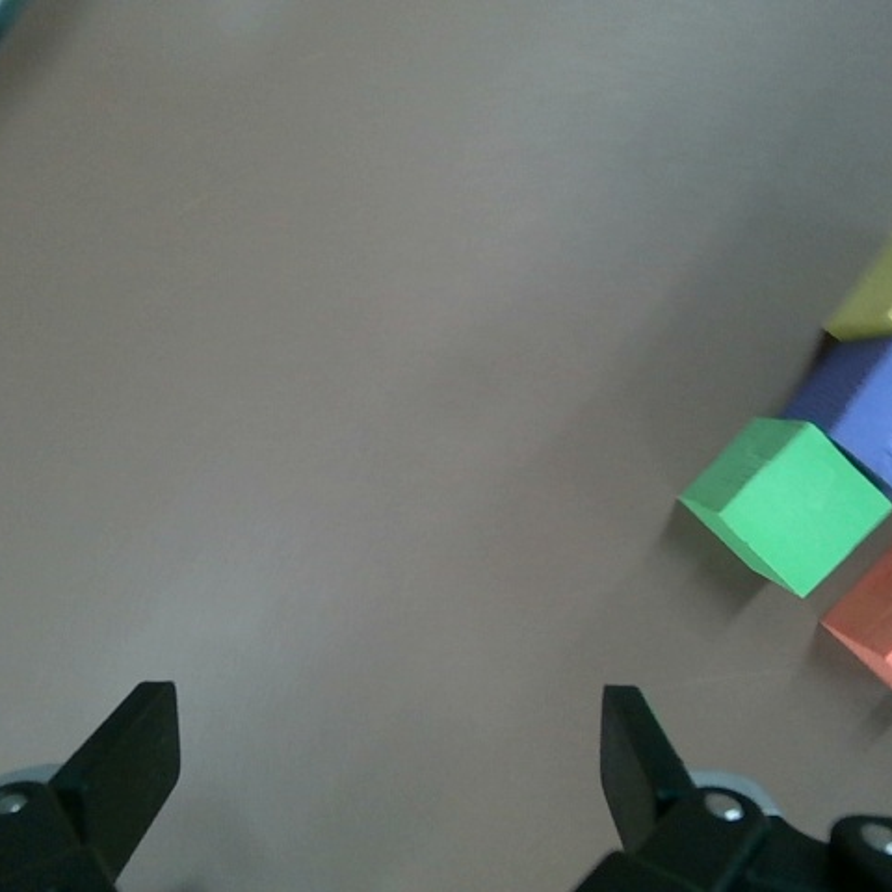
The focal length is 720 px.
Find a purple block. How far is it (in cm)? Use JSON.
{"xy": [889, 400], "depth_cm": 33.9}
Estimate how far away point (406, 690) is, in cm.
41.2
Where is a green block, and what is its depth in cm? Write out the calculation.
Position in the image: (783, 497)
Edge pixels: (729, 444), (844, 558)
Apparent span = sqrt((844 - 729)**2 + (558 - 444)**2) = 162 px
True span ~ 7.9 cm
Distance = focal length * true span / apparent span = 720 * 7.9 / 162 = 35.1 cm
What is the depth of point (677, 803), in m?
0.109
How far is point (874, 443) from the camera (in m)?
0.340
